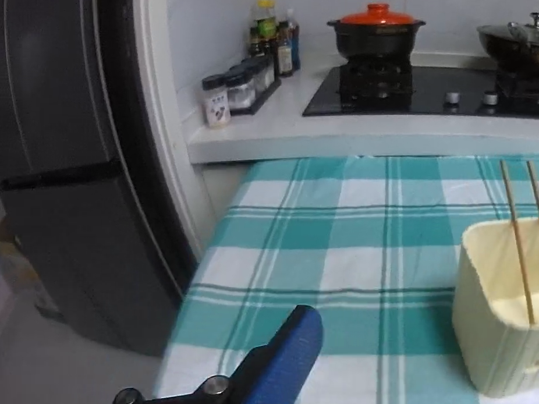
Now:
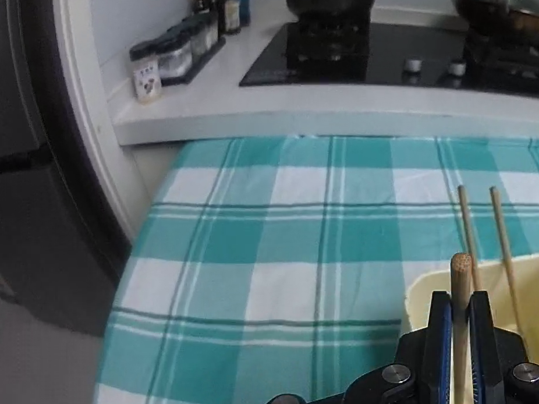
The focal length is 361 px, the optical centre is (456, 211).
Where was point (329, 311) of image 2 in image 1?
[393, 282]
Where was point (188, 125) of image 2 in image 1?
[257, 146]
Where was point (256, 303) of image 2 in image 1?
[330, 277]
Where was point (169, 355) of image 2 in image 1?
[247, 318]
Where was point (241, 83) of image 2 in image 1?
[304, 113]
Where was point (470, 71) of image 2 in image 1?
[501, 101]
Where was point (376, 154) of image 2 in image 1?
[426, 169]
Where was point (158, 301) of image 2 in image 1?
[238, 278]
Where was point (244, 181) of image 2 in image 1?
[313, 190]
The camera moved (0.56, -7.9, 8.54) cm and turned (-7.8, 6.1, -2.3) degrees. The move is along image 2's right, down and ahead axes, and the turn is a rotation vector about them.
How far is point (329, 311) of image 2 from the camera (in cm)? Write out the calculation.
In image 1: (393, 282)
Lens distortion: too large to triangulate
Depth by eye ≈ 34.3 cm
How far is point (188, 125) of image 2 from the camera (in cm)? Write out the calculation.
In image 1: (257, 146)
Lens distortion: too large to triangulate
Depth by eye ≈ 45.8 cm
